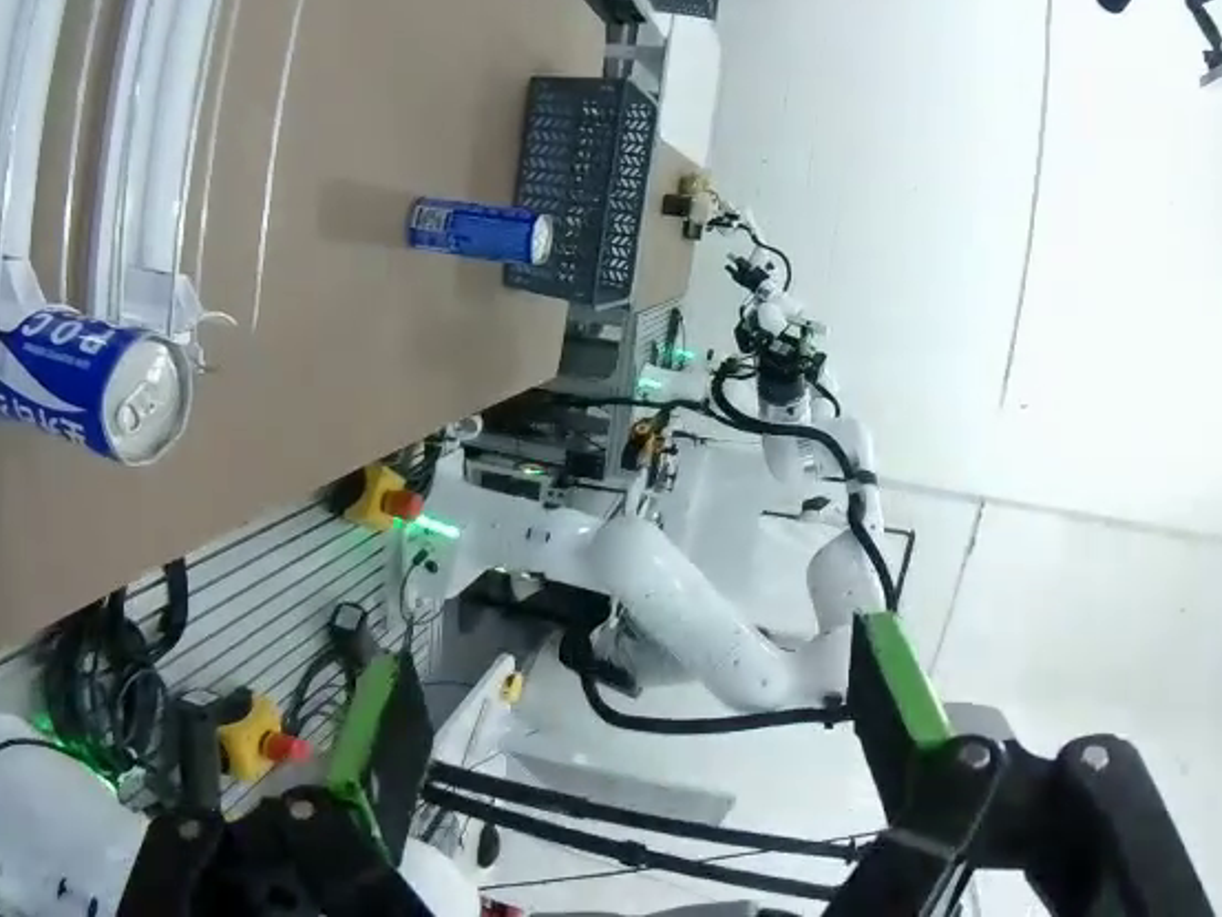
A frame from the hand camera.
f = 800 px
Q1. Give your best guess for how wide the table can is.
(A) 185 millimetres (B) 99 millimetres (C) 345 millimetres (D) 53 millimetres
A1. D

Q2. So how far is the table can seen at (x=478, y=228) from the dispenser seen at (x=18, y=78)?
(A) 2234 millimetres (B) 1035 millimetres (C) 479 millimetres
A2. C

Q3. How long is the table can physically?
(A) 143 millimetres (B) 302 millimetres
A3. A

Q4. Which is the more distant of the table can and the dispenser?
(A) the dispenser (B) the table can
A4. B

